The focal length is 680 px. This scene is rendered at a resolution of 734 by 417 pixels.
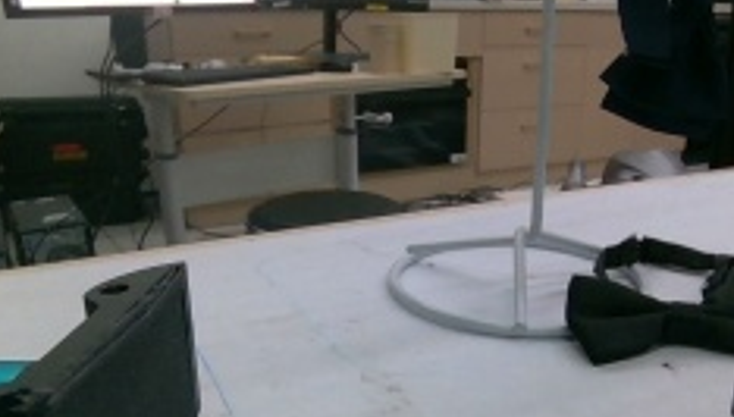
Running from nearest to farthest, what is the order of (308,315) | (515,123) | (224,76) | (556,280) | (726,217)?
(308,315) < (556,280) < (726,217) < (224,76) < (515,123)

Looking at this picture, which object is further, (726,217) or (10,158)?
(10,158)

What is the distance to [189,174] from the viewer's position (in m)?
1.917

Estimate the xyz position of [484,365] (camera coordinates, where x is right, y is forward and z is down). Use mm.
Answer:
(49, 278, 65)

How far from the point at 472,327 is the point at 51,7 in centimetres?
151.7

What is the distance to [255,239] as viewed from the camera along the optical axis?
445mm

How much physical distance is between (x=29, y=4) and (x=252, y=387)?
1.506 metres

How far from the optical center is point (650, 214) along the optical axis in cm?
48.9

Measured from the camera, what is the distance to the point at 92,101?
8.614ft

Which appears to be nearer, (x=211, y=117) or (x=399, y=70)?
(x=399, y=70)

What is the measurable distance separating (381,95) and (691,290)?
2633 mm

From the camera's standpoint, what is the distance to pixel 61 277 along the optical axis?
38.8cm

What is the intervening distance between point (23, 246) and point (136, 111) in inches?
46.50

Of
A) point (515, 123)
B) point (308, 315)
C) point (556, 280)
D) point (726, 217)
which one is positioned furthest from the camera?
point (515, 123)

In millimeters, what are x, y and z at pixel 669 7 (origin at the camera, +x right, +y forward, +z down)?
(114, 258, -75)

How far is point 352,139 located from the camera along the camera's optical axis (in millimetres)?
2172

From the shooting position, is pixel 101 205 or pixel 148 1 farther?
pixel 101 205

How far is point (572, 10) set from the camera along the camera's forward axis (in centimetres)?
315.7

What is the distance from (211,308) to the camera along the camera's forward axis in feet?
1.117

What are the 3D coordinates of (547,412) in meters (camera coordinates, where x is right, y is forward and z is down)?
(0.066, 0.241, 0.075)

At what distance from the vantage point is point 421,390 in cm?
25.9

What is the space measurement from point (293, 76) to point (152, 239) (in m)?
1.167

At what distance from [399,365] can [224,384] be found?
0.071m
